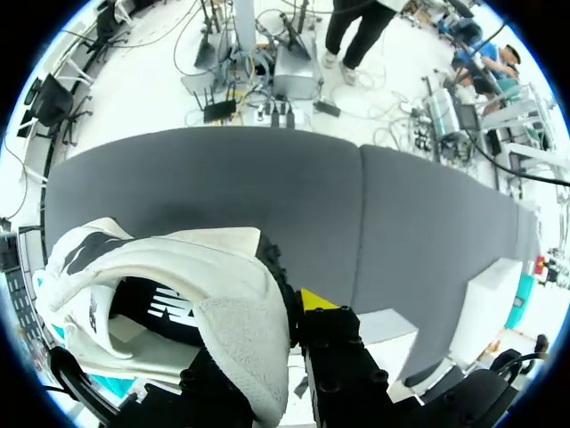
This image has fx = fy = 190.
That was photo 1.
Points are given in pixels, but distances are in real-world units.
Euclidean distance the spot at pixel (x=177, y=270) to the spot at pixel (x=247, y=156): 29 cm
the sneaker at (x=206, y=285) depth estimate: 6 cm
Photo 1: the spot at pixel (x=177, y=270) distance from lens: 7 cm
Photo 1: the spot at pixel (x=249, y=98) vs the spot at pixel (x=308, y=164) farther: the spot at pixel (x=249, y=98)
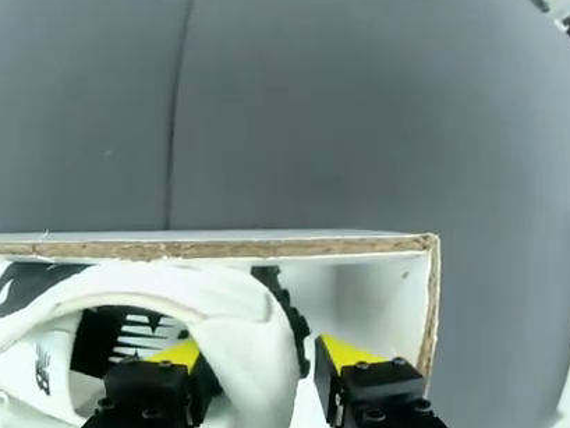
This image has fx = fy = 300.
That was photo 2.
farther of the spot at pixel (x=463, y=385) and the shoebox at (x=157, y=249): the spot at pixel (x=463, y=385)
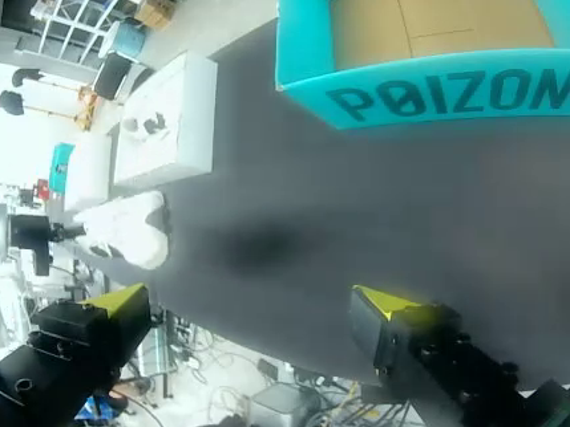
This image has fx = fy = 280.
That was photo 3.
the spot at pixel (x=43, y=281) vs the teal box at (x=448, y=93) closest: the teal box at (x=448, y=93)
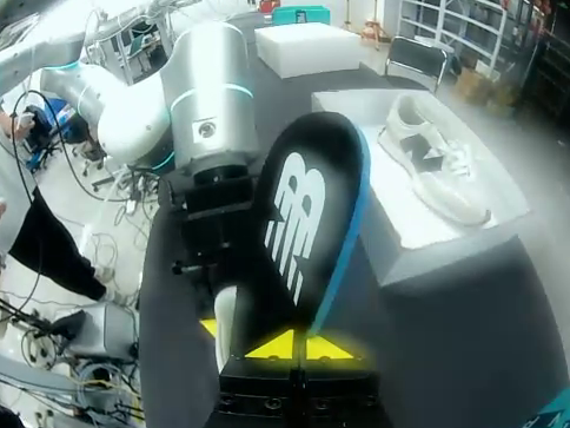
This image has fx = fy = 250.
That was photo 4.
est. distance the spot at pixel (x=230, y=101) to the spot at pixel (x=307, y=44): 66 cm
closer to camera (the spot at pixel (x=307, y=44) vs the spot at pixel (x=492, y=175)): the spot at pixel (x=492, y=175)
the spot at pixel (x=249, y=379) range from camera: 7 cm
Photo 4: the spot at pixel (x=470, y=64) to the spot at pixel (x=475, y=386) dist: 405 cm
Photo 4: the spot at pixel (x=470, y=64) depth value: 236 cm
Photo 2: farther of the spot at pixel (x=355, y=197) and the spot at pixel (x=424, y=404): the spot at pixel (x=355, y=197)
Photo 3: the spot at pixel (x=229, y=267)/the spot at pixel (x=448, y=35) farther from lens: the spot at pixel (x=229, y=267)
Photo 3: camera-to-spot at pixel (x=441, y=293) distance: 33 cm
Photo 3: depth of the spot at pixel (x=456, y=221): 32 cm
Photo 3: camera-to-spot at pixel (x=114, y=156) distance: 103 cm
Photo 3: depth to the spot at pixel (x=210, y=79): 61 cm
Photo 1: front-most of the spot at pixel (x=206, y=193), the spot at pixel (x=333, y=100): the spot at pixel (x=206, y=193)
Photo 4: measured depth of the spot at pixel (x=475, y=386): 20 cm
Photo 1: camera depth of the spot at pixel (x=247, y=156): 32 cm
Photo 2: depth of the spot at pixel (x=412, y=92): 20 cm
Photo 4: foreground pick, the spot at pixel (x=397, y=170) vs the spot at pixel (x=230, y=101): the spot at pixel (x=230, y=101)
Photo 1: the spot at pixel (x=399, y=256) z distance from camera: 35 cm
